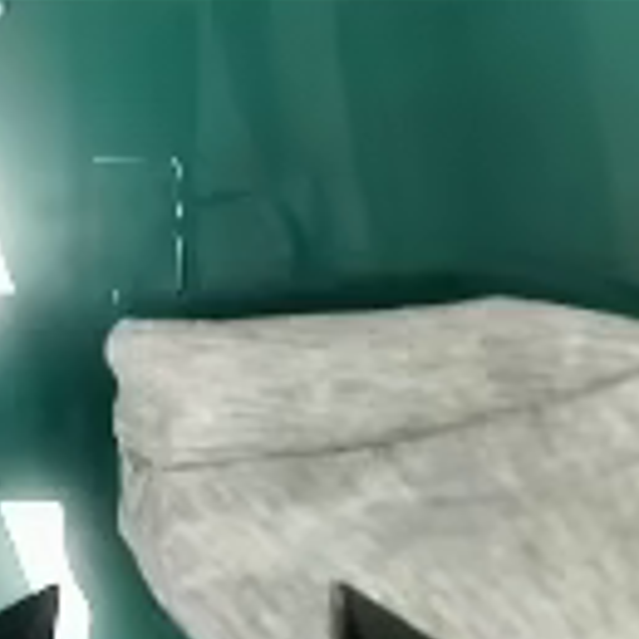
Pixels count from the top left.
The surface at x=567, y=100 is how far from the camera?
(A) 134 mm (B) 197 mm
B
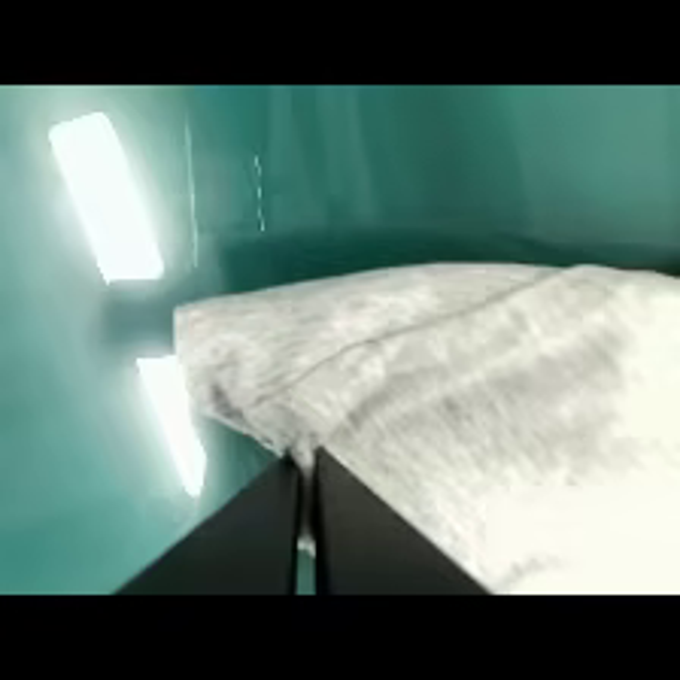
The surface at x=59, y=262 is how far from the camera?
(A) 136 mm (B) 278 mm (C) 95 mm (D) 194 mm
D
